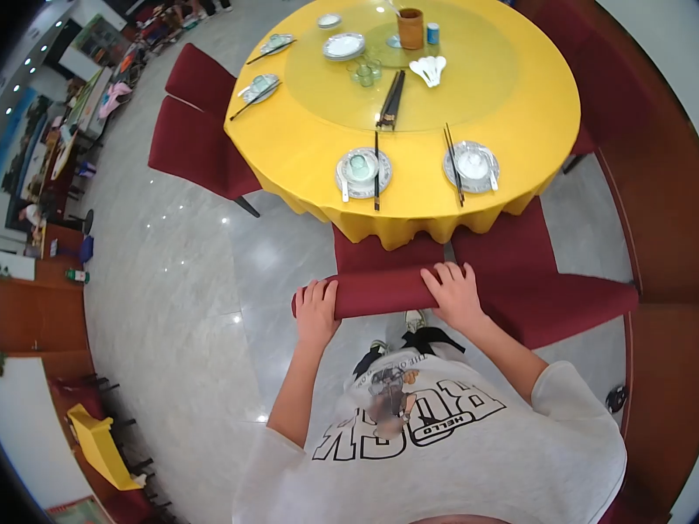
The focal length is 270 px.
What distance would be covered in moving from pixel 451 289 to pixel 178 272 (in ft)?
7.154

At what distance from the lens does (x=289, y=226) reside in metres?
1.708

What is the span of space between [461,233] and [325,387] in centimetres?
105.5

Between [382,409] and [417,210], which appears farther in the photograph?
[417,210]

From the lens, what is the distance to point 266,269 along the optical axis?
1724mm

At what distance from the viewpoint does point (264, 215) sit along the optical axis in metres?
1.767

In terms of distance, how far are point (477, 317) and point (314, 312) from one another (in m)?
0.322

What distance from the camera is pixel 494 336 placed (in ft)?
1.381

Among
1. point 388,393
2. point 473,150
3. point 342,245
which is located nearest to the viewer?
point 388,393

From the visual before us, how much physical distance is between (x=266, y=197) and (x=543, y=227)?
64.63 inches

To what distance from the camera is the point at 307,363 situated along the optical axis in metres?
0.475

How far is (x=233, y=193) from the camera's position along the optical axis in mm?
1404

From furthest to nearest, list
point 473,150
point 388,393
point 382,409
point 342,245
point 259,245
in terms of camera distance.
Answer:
point 259,245 > point 342,245 > point 473,150 > point 388,393 > point 382,409

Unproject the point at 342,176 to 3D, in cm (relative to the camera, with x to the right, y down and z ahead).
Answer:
(-2.3, -25.6, 77.7)

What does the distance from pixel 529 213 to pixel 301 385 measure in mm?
1037

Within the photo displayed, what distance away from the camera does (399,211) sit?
2.478ft

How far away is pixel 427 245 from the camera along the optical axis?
1005mm

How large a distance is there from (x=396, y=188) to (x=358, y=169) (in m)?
0.123

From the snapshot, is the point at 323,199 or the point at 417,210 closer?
the point at 417,210

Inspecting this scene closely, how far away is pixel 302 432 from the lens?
404mm

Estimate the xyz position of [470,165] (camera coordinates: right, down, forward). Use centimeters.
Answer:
(34.9, -28.5, 69.3)

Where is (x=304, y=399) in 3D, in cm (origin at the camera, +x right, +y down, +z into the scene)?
(-8.6, 25.1, 44.3)

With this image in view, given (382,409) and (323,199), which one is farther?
(323,199)
